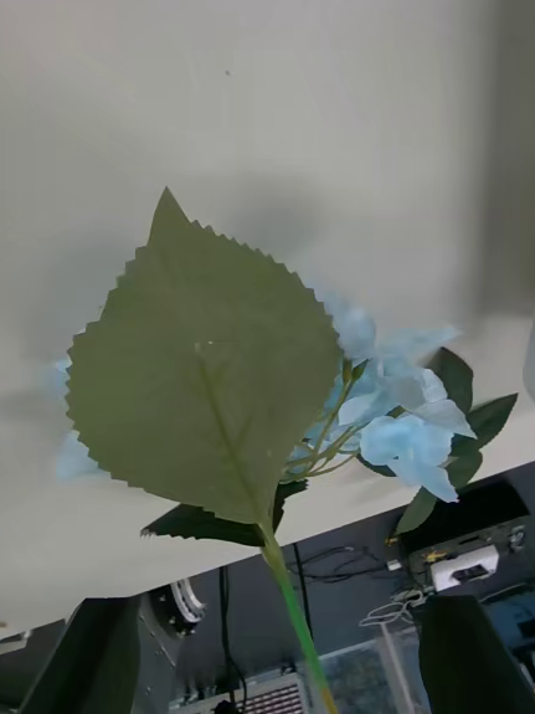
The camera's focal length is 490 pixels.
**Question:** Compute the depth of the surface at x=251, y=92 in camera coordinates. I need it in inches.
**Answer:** It's 5.9 in away.

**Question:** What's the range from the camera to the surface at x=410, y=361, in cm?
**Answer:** The surface at x=410, y=361 sits about 25.6 cm away.

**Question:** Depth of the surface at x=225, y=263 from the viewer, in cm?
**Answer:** Approximately 12.7 cm.

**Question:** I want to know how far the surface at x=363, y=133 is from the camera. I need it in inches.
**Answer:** About 6.5 in.

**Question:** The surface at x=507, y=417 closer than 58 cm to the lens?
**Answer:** yes

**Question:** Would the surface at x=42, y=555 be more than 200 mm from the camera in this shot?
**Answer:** yes

